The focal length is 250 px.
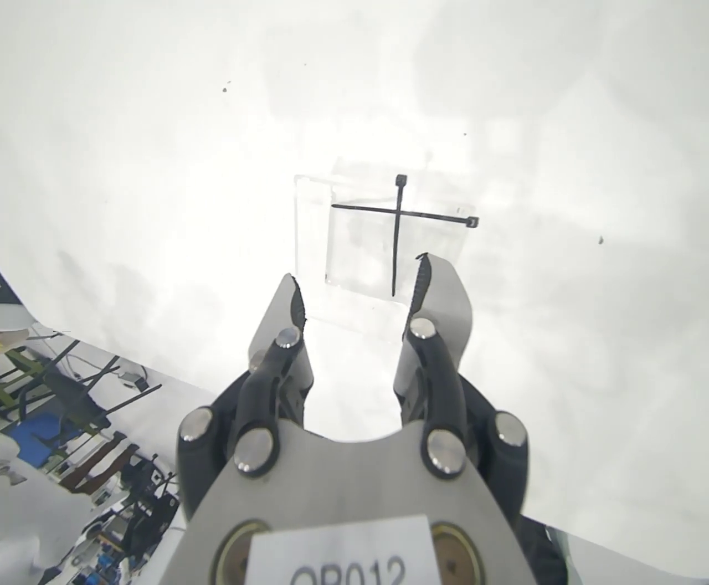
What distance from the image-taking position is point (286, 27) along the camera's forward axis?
134 mm

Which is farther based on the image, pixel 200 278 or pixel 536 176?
pixel 200 278

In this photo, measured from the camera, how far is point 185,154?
0.192 meters

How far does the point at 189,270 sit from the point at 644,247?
36.1cm

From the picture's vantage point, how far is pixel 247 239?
0.217m

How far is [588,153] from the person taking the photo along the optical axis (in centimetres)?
12.1

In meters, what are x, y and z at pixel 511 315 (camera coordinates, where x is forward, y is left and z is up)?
(0.167, -0.095, -0.028)

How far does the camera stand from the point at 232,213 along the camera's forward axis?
20.7cm

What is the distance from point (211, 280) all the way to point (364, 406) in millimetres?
210

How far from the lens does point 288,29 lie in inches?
5.29

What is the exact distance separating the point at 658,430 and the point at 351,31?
312 millimetres

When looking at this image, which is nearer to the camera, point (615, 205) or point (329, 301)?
point (615, 205)

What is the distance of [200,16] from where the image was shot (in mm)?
143

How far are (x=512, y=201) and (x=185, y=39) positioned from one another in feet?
0.724

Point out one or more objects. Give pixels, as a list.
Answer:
- clear block (358,250)

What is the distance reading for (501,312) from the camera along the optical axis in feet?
0.554

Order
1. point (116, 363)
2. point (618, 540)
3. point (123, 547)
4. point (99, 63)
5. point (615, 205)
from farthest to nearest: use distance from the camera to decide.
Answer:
point (123, 547) → point (116, 363) → point (618, 540) → point (99, 63) → point (615, 205)

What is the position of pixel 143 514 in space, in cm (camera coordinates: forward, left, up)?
(253.5, 236.7, -250.4)
